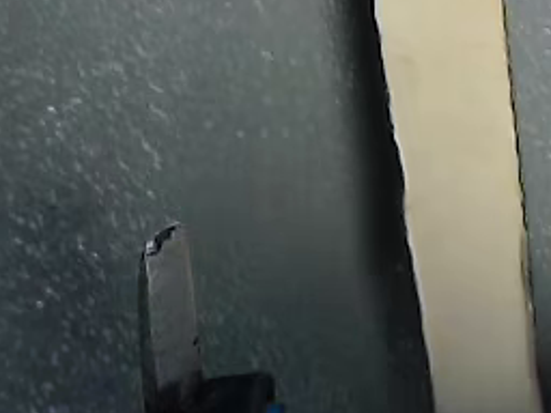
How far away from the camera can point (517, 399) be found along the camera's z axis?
0.470 feet

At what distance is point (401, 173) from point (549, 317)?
0.022 m

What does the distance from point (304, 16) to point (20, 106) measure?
0.028 metres

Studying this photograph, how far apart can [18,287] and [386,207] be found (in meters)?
0.037

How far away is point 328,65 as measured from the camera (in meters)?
0.131

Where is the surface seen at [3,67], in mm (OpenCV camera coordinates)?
(-25, -12, 133)

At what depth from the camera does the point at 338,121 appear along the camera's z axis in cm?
13.3

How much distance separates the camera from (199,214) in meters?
0.139

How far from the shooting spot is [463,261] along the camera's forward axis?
136 mm

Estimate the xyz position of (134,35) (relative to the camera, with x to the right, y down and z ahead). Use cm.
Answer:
(-1.3, -1.5, 13.0)

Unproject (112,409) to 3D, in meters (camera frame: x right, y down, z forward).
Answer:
(-0.017, 0.021, 0.151)

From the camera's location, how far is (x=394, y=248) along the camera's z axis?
139 mm

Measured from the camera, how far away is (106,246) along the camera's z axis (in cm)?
14.1

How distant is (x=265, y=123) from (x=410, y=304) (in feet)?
0.077

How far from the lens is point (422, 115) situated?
129 mm

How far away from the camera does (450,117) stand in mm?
129

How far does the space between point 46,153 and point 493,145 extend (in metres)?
0.041

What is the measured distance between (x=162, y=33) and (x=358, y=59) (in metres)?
0.017
